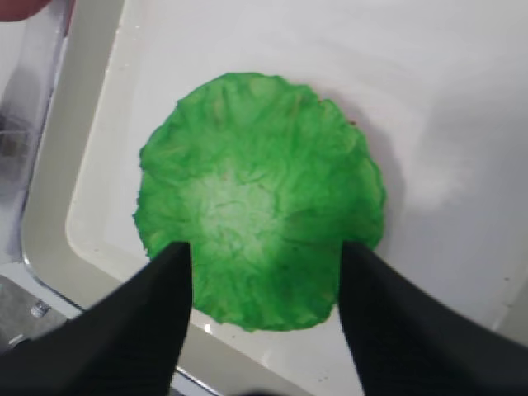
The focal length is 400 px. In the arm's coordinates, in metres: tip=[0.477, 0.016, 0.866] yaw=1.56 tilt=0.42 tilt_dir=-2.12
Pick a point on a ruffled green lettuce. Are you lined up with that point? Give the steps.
Ruffled green lettuce: at (261, 175)
Where the gripper would land: (312, 221)
Gap right in the picture ≈ -0.025 m
Gap up in the picture ≈ 0.019 m
Picture right, in the arm's axes = (cos(yaw), sin(yaw)) = (cos(1.56), sin(1.56)) = (0.011, 1.000)
Picture up, in the arm's axes = (-sin(yaw), cos(yaw)) = (-1.000, 0.011)
Move = gap right · picture right + gap up · picture up = -0.025 · (0.011, 1.000) + 0.019 · (-1.000, 0.011) = (-0.019, -0.025) m
Target = tip + move = (0.477, 0.016) + (-0.019, -0.025) = (0.458, -0.009) m
Length of the move = √((-0.019)² + (-0.025)²) = 0.031 m
Lined up (within 0.02 m)? 0.031 ≥ 0.02, so no
